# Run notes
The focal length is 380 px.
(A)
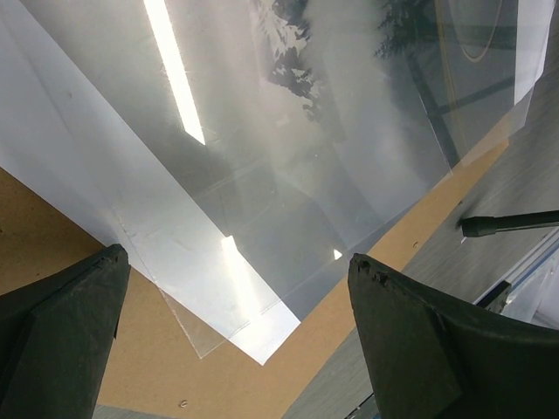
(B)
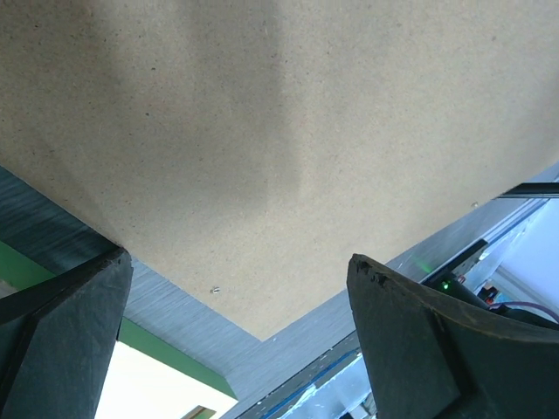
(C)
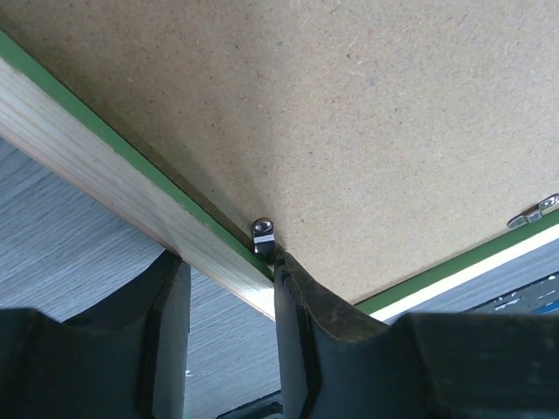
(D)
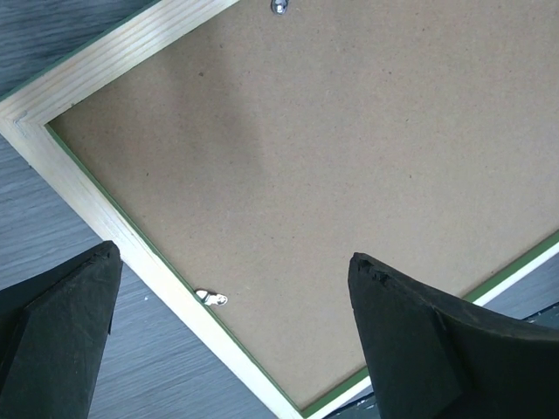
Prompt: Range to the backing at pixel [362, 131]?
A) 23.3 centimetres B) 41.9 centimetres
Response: A) 23.3 centimetres

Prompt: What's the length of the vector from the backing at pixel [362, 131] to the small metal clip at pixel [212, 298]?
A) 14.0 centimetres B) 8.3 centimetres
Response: A) 14.0 centimetres

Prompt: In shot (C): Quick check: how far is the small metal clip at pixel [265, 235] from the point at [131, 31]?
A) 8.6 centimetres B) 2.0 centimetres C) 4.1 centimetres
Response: A) 8.6 centimetres

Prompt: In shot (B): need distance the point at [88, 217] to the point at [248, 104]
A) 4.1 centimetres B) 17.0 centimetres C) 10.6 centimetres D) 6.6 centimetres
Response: D) 6.6 centimetres

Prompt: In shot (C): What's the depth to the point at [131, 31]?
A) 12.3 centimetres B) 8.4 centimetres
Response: B) 8.4 centimetres

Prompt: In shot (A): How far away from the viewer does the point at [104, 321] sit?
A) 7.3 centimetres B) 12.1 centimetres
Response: B) 12.1 centimetres

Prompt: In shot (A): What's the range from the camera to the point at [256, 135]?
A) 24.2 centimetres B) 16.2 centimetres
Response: B) 16.2 centimetres

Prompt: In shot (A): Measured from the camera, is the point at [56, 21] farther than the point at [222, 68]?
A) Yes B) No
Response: B) No

